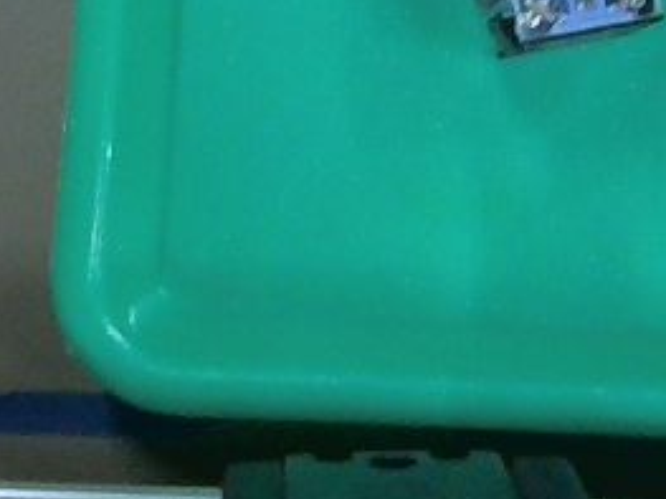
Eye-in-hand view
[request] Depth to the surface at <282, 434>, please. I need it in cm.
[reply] 27.9 centimeters
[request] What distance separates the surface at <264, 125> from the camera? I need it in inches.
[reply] 11.0 inches
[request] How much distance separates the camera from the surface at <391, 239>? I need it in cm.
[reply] 28.2 centimeters
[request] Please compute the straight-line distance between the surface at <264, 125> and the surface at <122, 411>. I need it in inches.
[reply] 2.9 inches
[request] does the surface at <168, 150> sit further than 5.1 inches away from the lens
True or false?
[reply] True
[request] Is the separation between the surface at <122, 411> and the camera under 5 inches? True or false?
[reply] False
